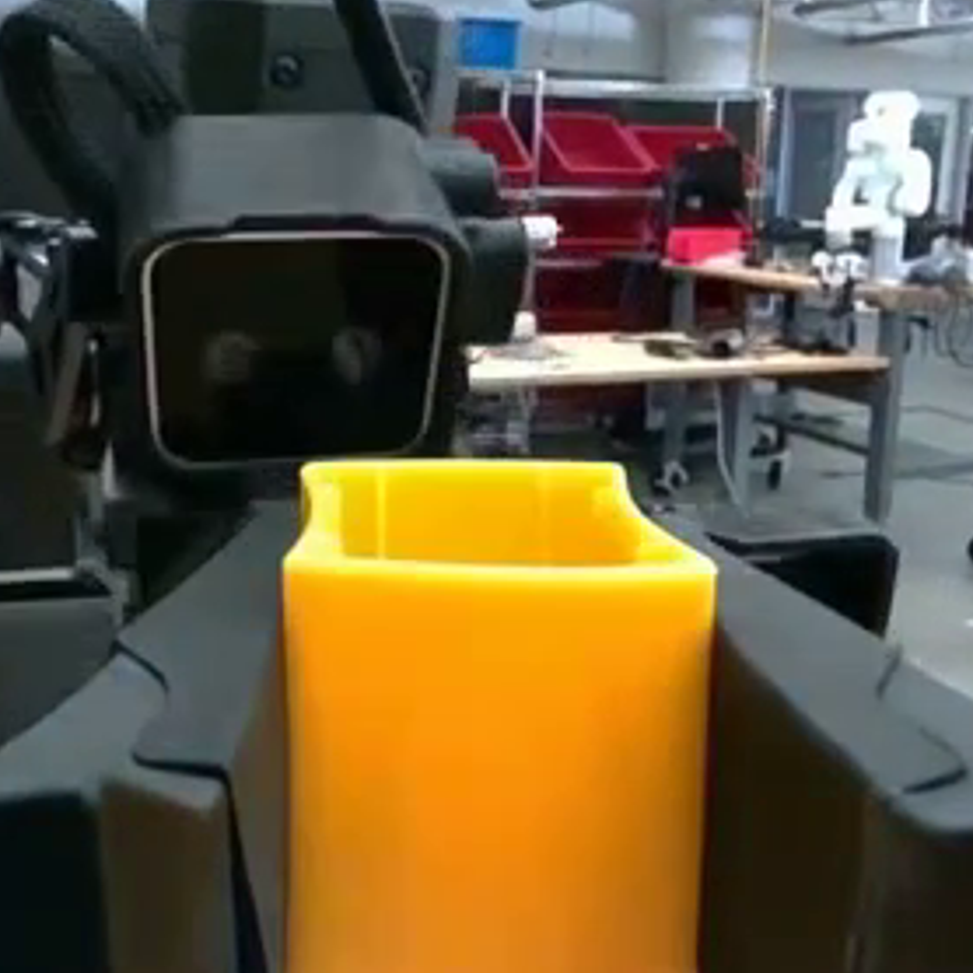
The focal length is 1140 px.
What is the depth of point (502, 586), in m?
0.079
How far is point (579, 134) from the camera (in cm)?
423.1
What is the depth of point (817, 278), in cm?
330.7
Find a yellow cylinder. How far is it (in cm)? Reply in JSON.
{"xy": [495, 603], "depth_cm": 7.9}
